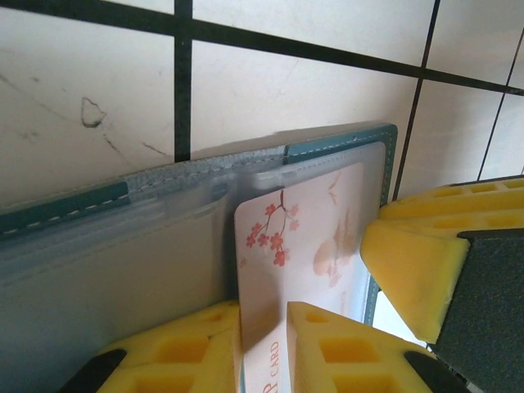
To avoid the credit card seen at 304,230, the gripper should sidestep left.
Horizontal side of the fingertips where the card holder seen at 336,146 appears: right
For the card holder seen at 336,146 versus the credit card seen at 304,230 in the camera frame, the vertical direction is up.
